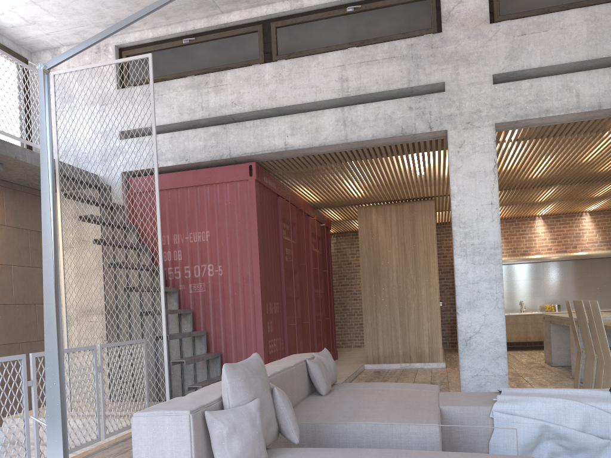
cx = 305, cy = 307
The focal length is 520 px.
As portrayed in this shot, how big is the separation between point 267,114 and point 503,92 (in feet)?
9.46

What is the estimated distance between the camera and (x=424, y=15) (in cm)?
624

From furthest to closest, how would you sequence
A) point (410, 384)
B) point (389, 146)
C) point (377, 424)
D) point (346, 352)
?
point (346, 352)
point (389, 146)
point (410, 384)
point (377, 424)

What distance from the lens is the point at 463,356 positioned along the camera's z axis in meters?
6.08

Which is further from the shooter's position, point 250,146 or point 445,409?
point 250,146

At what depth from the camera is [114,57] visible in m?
7.17

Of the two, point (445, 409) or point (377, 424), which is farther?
point (445, 409)

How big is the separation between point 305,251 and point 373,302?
7.43 ft

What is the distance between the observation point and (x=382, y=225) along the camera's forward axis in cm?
1017

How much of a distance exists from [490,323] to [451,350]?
749 cm

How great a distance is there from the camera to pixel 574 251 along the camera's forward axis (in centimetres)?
1296

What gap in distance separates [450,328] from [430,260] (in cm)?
427

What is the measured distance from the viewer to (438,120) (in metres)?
6.12

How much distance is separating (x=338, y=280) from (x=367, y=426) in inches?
431

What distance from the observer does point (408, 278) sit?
10064 mm

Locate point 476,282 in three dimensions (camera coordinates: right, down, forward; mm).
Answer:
(1971, -286, 6032)

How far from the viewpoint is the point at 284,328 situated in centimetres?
782

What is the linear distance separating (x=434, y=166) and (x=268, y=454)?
6009 mm

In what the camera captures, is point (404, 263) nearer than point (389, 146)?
No

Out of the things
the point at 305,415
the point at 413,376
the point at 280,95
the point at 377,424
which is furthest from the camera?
the point at 413,376

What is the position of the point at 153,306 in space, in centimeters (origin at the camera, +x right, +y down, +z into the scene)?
(-206, -2, 706)

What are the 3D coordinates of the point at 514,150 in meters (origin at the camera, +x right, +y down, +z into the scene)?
(2.84, -2.14, 7.12)

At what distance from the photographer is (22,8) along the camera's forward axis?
6439 mm
